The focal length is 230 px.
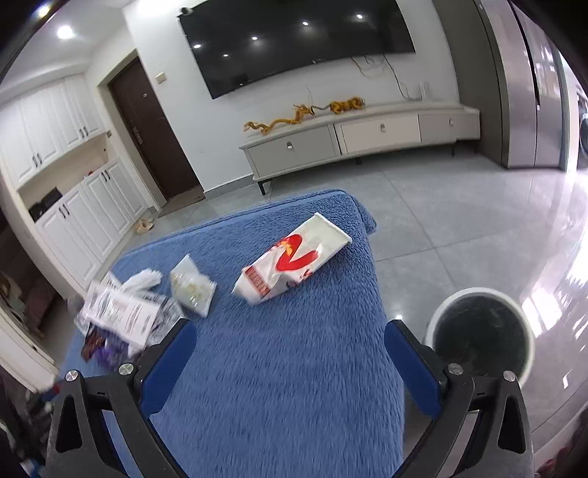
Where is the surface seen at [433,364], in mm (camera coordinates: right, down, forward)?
(55, 41, 66)

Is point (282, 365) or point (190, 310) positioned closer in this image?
point (282, 365)

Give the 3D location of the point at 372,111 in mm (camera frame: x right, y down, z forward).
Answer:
(538, -942, 1190)

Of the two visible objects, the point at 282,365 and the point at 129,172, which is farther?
the point at 129,172

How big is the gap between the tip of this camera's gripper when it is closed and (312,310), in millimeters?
84

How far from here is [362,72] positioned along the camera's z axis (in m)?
1.177

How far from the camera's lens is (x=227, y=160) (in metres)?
1.733

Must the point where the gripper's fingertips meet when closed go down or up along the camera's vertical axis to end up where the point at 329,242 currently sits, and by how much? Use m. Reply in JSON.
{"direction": "up", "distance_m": 0.051}

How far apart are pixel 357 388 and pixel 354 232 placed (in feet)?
0.611

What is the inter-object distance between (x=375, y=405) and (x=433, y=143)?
173.6 centimetres

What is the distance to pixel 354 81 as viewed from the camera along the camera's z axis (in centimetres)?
123.1

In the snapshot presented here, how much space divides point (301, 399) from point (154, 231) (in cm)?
233.4

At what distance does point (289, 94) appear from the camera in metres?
1.342

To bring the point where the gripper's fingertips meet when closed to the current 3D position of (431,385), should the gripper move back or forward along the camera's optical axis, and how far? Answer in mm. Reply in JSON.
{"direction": "back", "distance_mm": 70}

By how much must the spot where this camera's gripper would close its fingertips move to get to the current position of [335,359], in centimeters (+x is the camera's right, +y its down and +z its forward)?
(3.5, 4.7, 3.7)

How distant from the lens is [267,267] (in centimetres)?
22.5

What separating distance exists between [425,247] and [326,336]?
81.5 centimetres

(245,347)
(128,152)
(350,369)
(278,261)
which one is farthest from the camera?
(128,152)

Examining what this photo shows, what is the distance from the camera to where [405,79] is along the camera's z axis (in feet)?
3.780

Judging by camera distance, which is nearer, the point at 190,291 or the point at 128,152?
the point at 190,291

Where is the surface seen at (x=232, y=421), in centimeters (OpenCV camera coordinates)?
(-4.8, 13.9, 14.7)

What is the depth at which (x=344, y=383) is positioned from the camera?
149 millimetres

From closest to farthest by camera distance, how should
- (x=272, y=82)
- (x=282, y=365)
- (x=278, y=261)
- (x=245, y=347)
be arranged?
(x=282, y=365) < (x=245, y=347) < (x=278, y=261) < (x=272, y=82)

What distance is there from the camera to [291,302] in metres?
0.225

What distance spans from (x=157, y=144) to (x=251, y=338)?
2865 millimetres

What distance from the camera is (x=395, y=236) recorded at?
2.956ft

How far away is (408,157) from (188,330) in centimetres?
182.0
